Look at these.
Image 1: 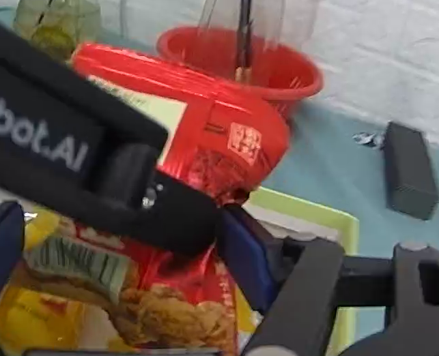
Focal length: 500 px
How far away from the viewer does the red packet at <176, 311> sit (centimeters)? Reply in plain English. 13.2 centimeters, roughly.
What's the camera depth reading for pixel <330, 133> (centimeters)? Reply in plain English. About 58.9 centimeters from the camera.
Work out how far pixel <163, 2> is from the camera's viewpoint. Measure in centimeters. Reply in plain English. Approximately 65.4 centimeters.
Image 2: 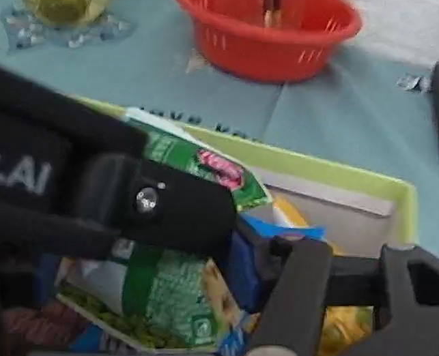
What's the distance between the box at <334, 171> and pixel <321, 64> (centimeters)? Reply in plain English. About 27.1 centimeters apart.
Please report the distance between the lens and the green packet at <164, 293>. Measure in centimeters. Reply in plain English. 13.9 centimeters, roughly.
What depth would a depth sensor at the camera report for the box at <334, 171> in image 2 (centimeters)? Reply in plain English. I'd say 24.2 centimeters.
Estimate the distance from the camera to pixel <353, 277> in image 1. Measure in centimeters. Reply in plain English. Estimated at 9.7 centimeters.
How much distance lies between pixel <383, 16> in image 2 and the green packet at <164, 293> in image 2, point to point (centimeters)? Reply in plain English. ~50.9 centimeters
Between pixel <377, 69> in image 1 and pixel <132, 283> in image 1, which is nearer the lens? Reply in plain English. Pixel <132, 283> in image 1 is the nearer one.
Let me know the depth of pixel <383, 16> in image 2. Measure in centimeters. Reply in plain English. That's 55.1 centimeters.
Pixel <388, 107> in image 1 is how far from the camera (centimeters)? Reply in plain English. Roughly 63.2 centimeters from the viewpoint.
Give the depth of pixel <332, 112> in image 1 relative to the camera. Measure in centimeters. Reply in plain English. It's 63.8 centimeters away.
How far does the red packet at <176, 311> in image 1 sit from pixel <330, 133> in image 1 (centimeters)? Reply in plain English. Roughly 48.5 centimeters in a straight line.
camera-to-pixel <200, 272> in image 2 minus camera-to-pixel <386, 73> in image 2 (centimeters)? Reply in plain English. Something like -40.0 centimeters.
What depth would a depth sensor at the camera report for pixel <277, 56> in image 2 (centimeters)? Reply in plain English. Somewhere near 44.7 centimeters.
